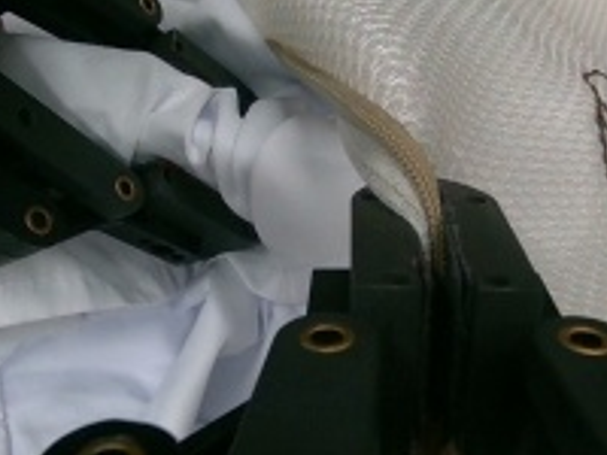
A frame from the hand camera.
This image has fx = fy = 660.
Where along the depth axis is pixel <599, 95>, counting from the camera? I'd estimate 23.4 centimetres.
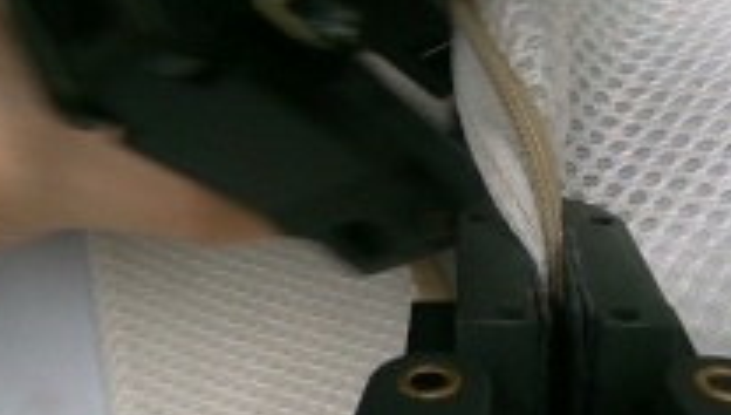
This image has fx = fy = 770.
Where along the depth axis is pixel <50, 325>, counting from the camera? I'd estimate 20.1 centimetres.
